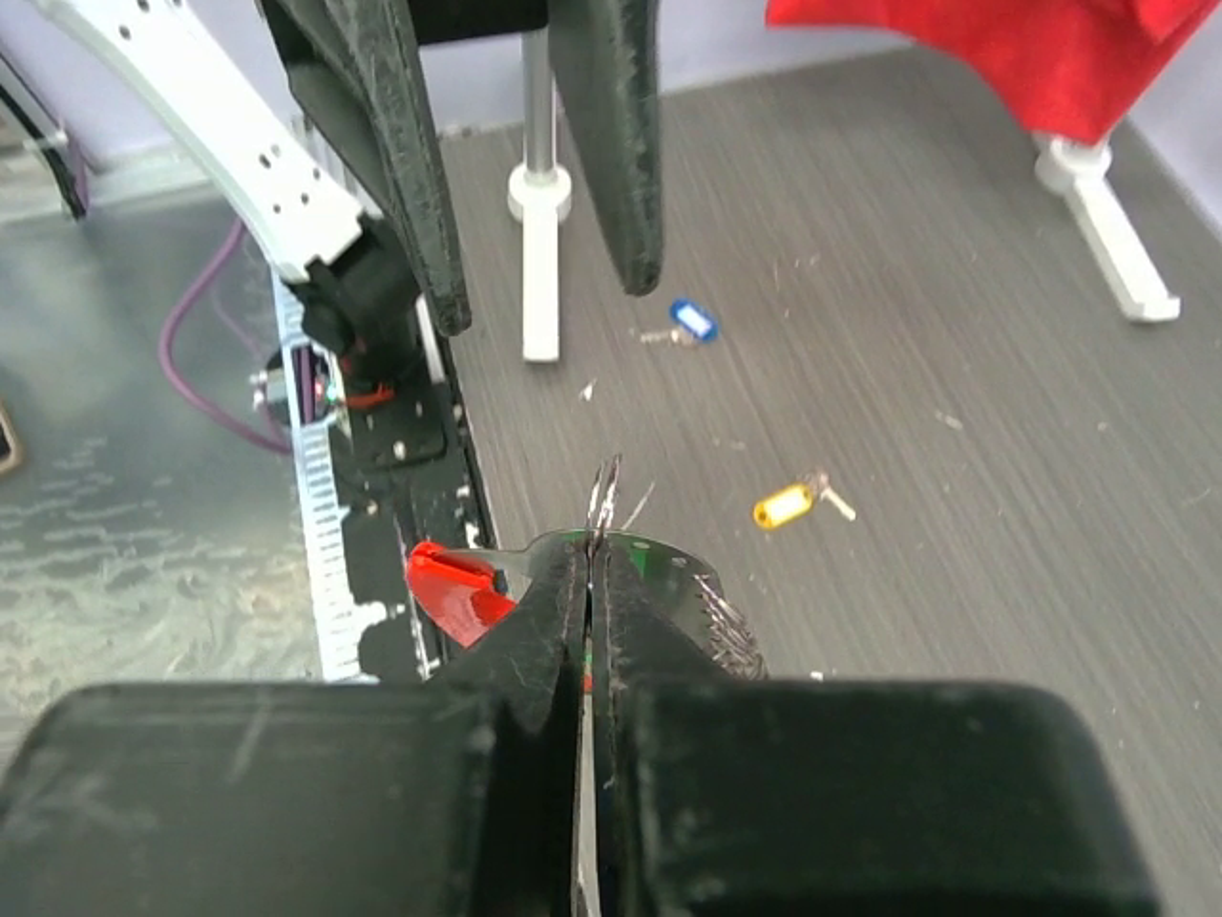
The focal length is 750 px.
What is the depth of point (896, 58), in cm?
78.6
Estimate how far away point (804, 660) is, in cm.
52.3
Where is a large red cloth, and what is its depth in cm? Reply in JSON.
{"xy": [1066, 65], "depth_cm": 52.2}
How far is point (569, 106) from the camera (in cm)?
16.4
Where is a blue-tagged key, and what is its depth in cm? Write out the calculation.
Pixel: (690, 316)
Edge pixels: (675, 303), (715, 338)
Size in the image = sqrt((715 - 675)^2 + (338 - 303)^2) = 53 px
Actual size: about 4.7 cm
Distance = focal length * actual size / size in the image = 750 * 4.7 / 53 = 66.5 cm
